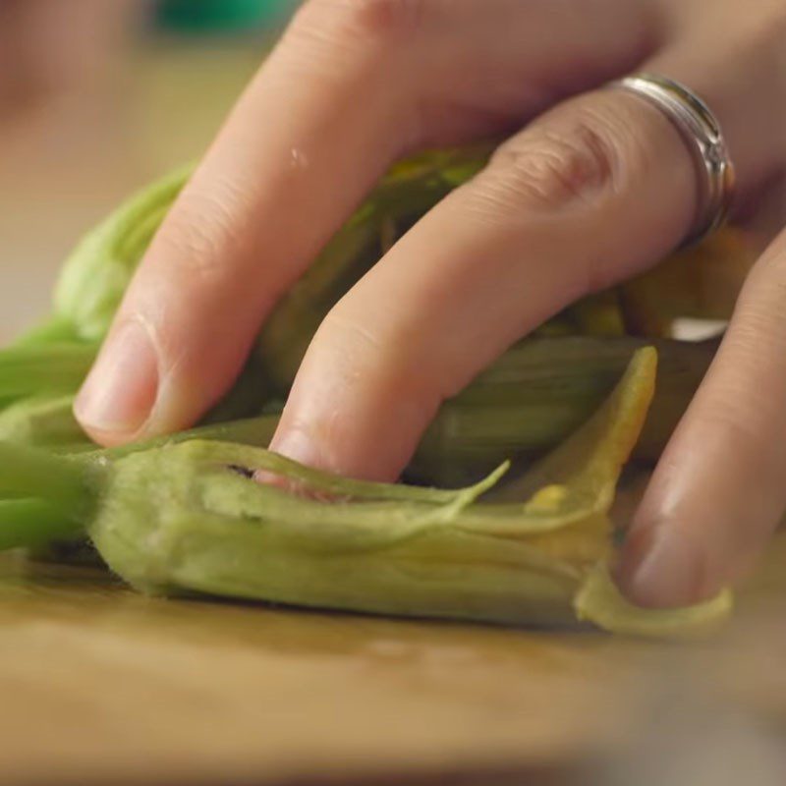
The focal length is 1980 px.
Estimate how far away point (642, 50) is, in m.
0.23
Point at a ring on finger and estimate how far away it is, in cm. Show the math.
Position in the image: (697, 141)
Opposite edges: (659, 75), (726, 216)
Apparent span = √((726 - 659)² + (216 - 75)²) = 156 px
Real span ≈ 1.7 cm
Depth = focal length × real span / apparent span = 1980 × 1.7 / 156 = 21.6 cm
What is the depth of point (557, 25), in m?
0.23
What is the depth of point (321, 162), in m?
0.21
